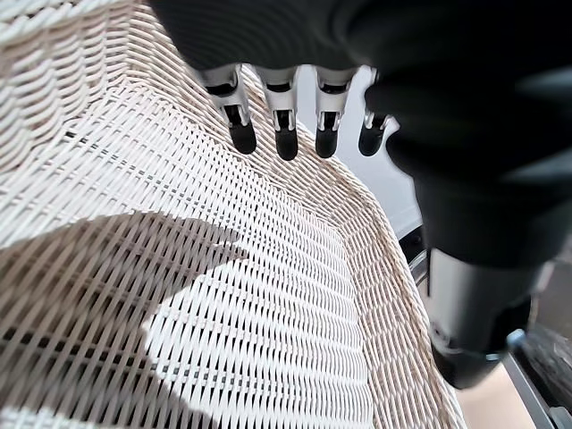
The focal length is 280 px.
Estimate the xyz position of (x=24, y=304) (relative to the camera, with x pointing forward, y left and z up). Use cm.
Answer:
(10.8, 10.4, -2.9)

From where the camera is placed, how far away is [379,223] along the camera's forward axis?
338 millimetres

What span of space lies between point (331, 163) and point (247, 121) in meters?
0.19

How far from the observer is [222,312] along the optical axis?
0.17 meters

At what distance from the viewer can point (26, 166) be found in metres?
0.13

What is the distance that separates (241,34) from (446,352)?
3.85 inches

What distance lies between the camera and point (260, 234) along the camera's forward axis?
9.36 inches

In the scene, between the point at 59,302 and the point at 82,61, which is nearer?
the point at 59,302

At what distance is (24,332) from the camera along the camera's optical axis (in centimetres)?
10.4

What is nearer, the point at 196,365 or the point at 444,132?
the point at 444,132

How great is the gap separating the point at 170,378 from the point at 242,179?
0.17m

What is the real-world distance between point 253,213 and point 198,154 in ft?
0.21

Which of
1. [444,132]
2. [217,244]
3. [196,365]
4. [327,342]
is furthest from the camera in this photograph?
[327,342]

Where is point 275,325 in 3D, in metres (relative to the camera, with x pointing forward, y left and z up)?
(0.199, 0.012, -0.068)

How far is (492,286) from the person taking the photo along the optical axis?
0.06 metres

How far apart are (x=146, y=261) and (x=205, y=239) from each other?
0.04m

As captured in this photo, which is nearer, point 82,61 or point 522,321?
point 522,321

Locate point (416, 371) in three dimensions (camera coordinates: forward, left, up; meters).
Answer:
(0.232, -0.103, -0.116)

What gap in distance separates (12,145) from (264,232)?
161 millimetres

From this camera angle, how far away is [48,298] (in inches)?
4.53

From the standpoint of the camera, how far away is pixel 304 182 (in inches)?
12.13

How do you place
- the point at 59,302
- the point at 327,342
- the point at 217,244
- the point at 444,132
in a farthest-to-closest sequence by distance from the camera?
the point at 327,342, the point at 217,244, the point at 59,302, the point at 444,132

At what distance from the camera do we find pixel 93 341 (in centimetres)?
12.0
